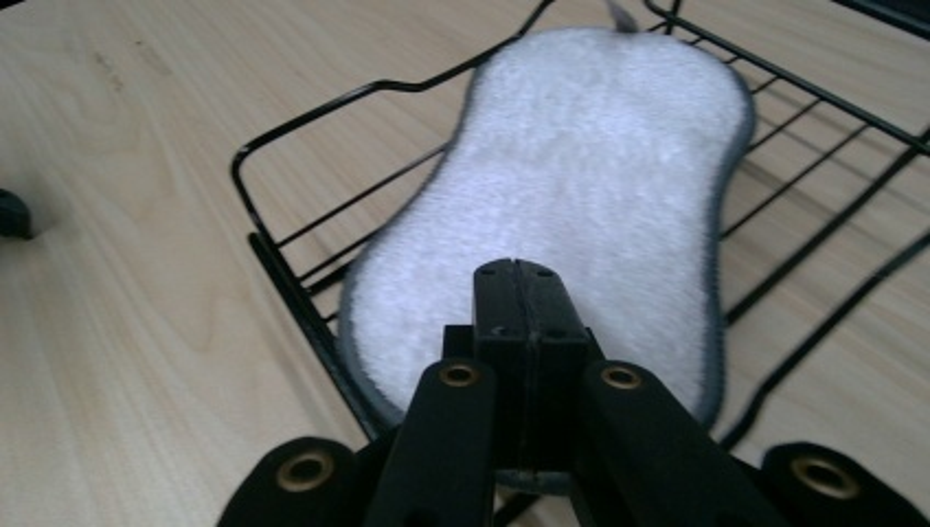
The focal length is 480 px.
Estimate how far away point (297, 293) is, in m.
0.141
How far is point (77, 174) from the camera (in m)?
0.233
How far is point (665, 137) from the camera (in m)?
0.138
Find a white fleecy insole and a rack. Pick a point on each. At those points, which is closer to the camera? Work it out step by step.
White fleecy insole: pixel (575, 183), depth ≈ 13.5 cm
Rack: pixel (305, 255), depth ≈ 19.4 cm
Compare the depths: 13.5 < 19.4
Closer: white fleecy insole
